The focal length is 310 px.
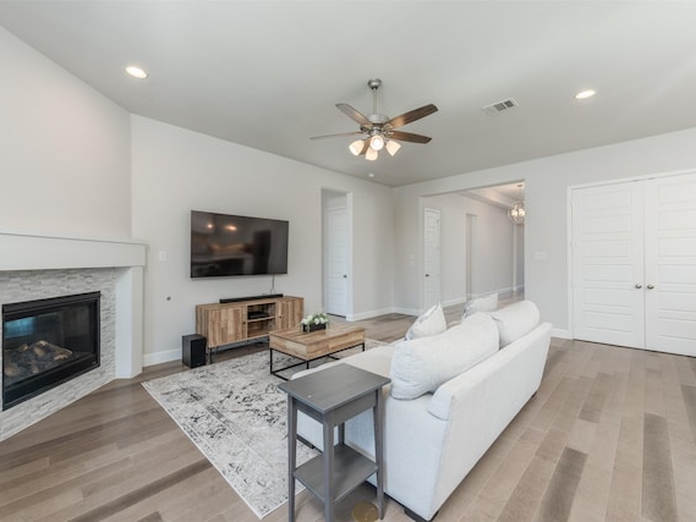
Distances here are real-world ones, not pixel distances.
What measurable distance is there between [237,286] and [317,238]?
162 cm

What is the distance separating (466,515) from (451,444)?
0.43 m

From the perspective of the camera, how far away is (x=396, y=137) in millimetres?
3019

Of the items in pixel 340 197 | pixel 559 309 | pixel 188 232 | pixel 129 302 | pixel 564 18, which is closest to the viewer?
pixel 564 18

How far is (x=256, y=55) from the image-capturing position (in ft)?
7.95

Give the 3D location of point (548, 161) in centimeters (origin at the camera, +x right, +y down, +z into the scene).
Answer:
(309, -154, 500)

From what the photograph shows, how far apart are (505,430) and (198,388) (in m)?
2.62

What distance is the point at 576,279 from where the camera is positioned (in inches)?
189

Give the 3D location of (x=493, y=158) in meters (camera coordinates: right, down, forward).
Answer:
(2.26, -1.61, 5.01)

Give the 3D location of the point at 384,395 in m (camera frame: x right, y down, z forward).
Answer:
(0.19, 0.70, 1.65)

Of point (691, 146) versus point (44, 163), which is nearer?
point (44, 163)

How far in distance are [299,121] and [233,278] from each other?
2220 mm

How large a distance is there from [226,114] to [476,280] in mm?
7545

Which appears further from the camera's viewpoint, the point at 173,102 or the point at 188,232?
the point at 188,232

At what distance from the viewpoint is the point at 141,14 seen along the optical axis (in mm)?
1993

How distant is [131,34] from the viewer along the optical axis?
7.17 feet

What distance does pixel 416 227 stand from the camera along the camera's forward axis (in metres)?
6.69

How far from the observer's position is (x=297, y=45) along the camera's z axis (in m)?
2.32

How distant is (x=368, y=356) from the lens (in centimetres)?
241

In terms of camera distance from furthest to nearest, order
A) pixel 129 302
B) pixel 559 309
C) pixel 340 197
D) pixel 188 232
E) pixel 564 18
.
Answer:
1. pixel 340 197
2. pixel 559 309
3. pixel 188 232
4. pixel 129 302
5. pixel 564 18

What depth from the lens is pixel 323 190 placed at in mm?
5809

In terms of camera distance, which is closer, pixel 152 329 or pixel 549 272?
pixel 152 329

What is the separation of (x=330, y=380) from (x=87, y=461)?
1679 mm
